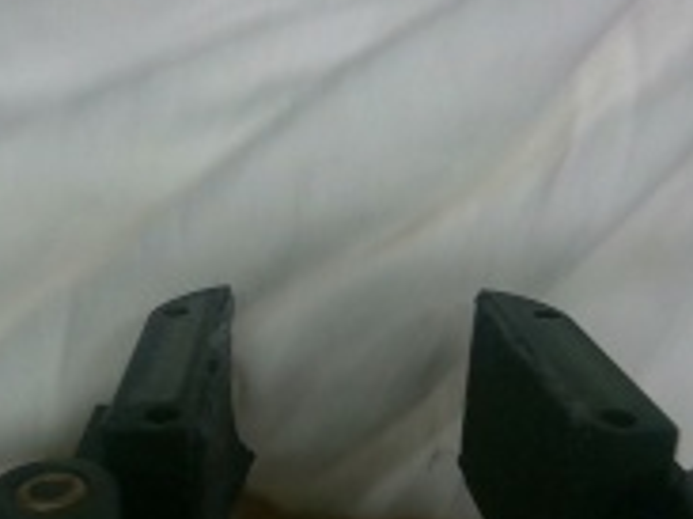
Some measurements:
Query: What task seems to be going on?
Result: The open gripper may be about to handle the white cloth, though the task isn't certain.
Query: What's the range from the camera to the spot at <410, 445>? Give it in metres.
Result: 0.15
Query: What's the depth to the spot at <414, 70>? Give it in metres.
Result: 0.17
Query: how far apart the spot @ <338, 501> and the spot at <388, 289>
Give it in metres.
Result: 0.04
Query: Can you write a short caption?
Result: Two dark gripper fingers are open over wrinkled white fabric.
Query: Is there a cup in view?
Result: No, there isn't.
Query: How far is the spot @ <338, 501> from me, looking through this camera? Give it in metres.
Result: 0.15
